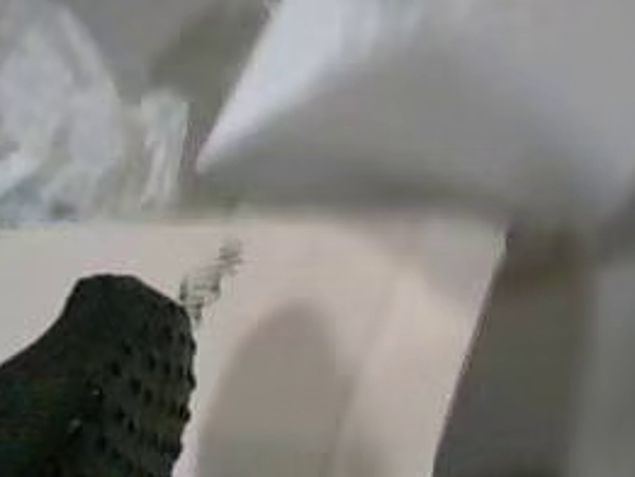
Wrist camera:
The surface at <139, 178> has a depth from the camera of 21.5 cm.
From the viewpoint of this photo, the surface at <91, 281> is 10.7 cm away.
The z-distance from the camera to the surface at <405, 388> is 11.7 cm.
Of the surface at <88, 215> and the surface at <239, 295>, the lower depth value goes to the surface at <239, 295>.
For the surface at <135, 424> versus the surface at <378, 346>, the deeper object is the surface at <378, 346>.
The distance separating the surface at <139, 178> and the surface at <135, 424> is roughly 13.4 cm.
